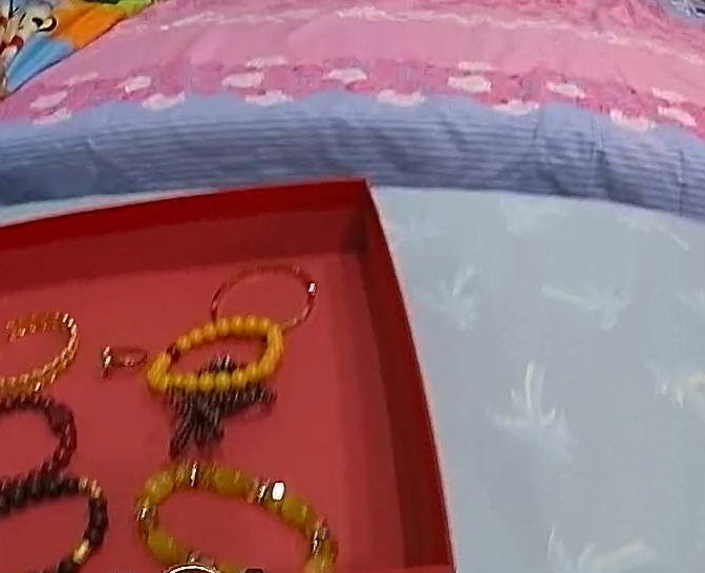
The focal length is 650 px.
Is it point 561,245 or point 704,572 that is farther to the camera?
point 561,245

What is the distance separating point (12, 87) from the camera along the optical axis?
2.027 feet

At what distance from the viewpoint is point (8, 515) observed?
0.753 ft

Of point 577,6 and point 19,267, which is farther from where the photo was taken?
point 577,6

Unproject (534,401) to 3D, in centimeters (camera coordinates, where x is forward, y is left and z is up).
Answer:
(28.5, -8.4, -4.8)

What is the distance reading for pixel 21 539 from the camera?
220mm

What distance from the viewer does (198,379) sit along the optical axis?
273 millimetres

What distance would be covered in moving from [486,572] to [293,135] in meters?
0.360

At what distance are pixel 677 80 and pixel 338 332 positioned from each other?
1.773 ft

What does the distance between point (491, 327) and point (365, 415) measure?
0.089 m

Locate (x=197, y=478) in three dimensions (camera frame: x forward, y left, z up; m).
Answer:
(0.245, 0.061, -0.076)

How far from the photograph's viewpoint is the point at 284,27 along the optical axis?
716mm

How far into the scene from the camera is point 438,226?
41.0 cm

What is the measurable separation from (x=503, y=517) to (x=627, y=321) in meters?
0.151

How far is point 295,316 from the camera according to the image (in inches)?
13.18

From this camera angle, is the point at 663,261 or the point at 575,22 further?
the point at 575,22

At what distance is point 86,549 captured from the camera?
214 millimetres

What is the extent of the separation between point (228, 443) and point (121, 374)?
0.076m

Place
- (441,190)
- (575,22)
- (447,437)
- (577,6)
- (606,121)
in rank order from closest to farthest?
(447,437) → (441,190) → (606,121) → (575,22) → (577,6)

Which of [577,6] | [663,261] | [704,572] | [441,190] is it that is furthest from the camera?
[577,6]

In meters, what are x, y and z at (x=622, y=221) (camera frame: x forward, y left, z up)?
(0.421, -0.186, 0.052)

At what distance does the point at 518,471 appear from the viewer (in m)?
0.253

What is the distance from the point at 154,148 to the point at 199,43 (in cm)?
24.0
